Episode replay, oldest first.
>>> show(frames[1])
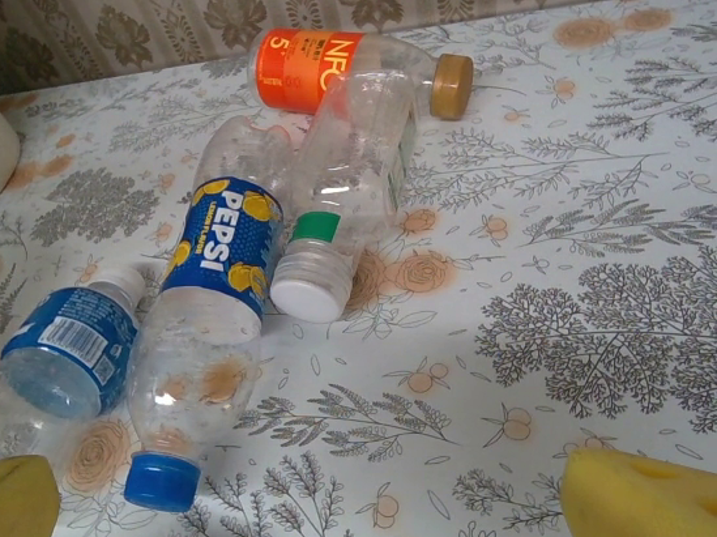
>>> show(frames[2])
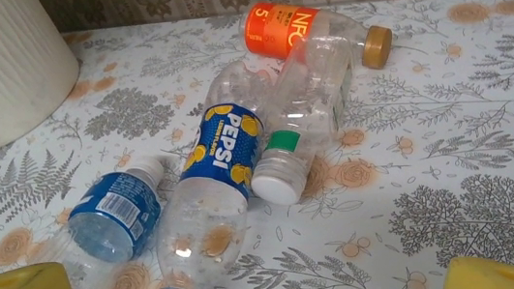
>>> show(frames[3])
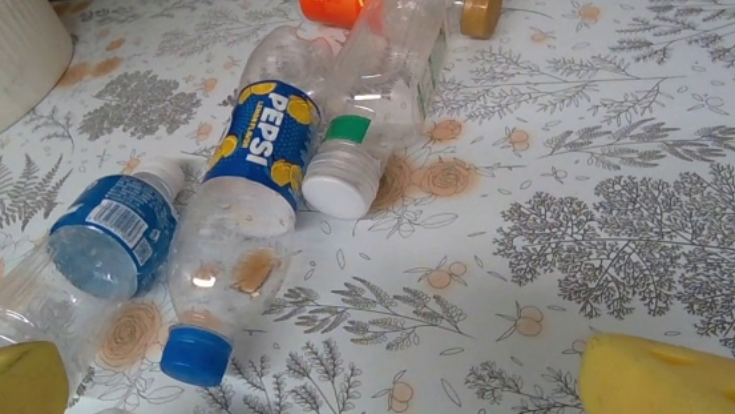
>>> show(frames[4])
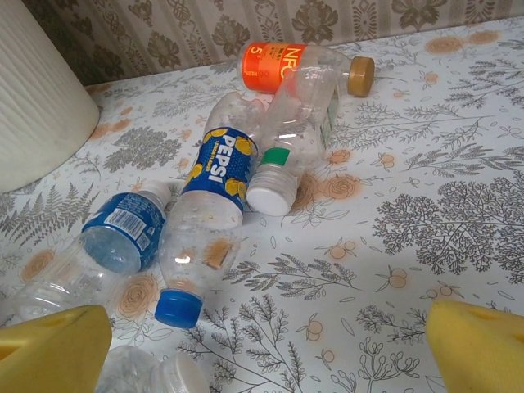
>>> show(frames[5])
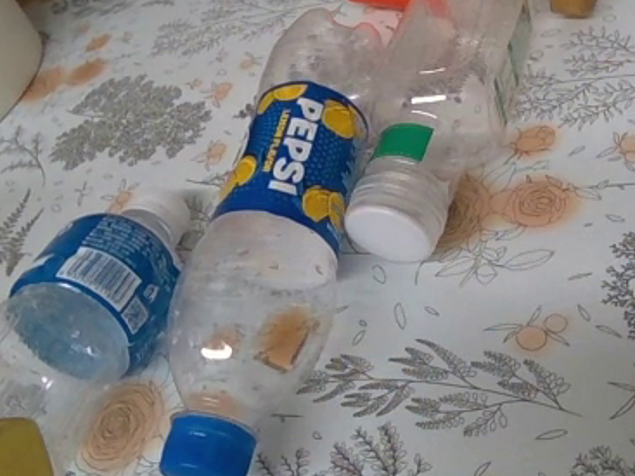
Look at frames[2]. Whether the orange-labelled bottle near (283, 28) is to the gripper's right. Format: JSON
{"result": true}
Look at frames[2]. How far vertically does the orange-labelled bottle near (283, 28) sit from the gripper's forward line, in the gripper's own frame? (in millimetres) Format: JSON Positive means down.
{"down_mm": -5}
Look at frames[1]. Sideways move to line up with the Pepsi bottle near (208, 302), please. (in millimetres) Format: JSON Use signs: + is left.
{"left_mm": 45}
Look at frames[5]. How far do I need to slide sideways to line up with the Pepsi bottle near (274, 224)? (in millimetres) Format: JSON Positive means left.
{"left_mm": 39}
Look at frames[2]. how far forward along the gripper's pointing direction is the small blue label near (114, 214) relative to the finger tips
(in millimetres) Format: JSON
{"result_mm": 159}
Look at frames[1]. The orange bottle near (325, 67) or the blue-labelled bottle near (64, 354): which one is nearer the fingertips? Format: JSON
{"result": "blue-labelled bottle"}
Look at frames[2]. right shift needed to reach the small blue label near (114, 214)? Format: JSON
{"result": false}
